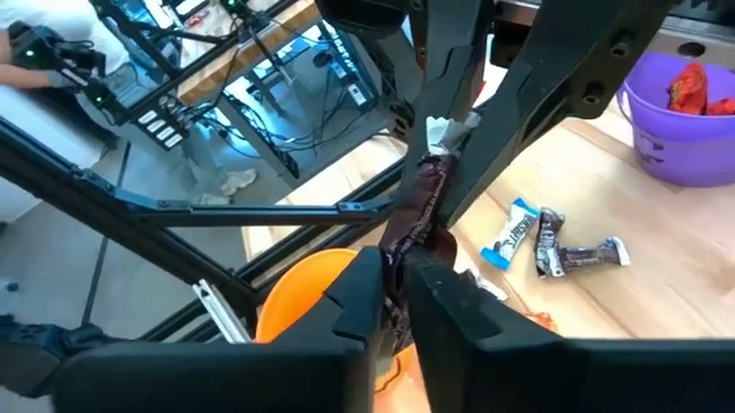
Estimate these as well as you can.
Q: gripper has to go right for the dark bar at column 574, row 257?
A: Yes.
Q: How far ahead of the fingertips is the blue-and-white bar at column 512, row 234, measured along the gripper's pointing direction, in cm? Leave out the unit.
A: 29.5
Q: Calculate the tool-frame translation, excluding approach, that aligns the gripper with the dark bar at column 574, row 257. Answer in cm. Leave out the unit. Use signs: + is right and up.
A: [20.5, -13.0]
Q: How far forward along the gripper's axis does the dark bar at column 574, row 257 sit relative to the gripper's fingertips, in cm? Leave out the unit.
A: 24.3
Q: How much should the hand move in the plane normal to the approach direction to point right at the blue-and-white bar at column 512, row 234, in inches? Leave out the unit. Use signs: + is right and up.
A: [6.2, -5.0]
